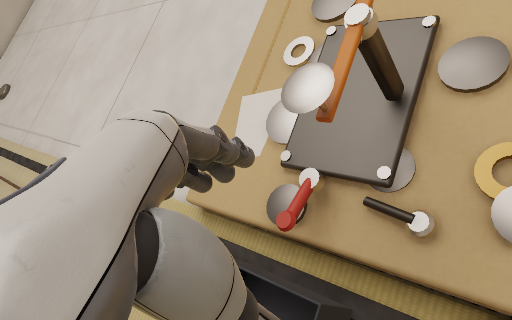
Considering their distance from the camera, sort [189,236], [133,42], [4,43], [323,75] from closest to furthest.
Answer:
[189,236] → [323,75] → [133,42] → [4,43]

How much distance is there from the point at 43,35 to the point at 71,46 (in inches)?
16.00

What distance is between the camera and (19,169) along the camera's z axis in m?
1.165

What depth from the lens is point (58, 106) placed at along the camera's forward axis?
1.222 metres

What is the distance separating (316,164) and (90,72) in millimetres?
999

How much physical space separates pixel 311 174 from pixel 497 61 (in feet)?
0.790

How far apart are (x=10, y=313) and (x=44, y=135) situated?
1321mm

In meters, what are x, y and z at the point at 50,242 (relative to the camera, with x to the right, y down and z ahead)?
(-0.042, 0.017, 0.072)

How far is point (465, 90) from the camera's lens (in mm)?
403

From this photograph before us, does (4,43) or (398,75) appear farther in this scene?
(4,43)

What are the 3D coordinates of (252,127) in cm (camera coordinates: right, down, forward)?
(-0.6, -5.3, 57.7)

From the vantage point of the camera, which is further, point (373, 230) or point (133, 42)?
point (133, 42)

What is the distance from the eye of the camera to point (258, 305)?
13.0 cm

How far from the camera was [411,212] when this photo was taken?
381mm

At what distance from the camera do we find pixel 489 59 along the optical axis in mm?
396

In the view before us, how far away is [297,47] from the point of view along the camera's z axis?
1.938 feet

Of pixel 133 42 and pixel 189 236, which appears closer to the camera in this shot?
pixel 189 236

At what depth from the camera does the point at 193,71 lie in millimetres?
841

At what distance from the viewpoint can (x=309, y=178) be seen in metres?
0.437

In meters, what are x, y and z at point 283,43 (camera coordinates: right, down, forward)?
(0.048, -0.203, 0.614)

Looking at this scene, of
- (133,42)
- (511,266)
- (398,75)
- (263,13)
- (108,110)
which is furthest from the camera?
(133,42)

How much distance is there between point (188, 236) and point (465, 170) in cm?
36.9

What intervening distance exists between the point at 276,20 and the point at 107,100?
615 mm
